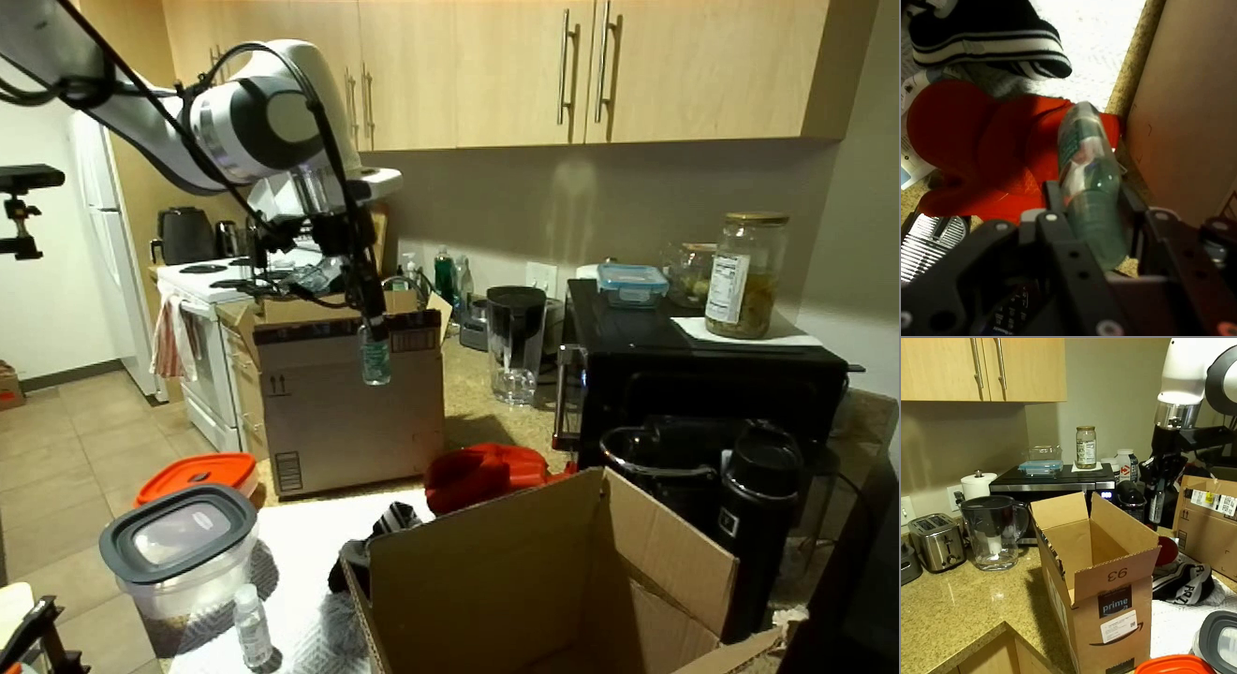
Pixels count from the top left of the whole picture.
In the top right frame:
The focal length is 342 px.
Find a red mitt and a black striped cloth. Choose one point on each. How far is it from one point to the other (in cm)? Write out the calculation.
Red mitt: at (1004, 154), depth ≈ 43.7 cm
Black striped cloth: at (986, 46), depth ≈ 41.4 cm
Gap across the image ≈ 13.1 cm
Depth gap = 43.7 - 41.4 = 2.3 cm
Straight-line distance = sqrt(gap across the image^2 + depth gap^2) = sqrt(13.1^2 + 2.3^2) = 13.3 cm
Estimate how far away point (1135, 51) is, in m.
0.457
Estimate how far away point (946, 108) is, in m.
0.412
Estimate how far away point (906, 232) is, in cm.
58.0
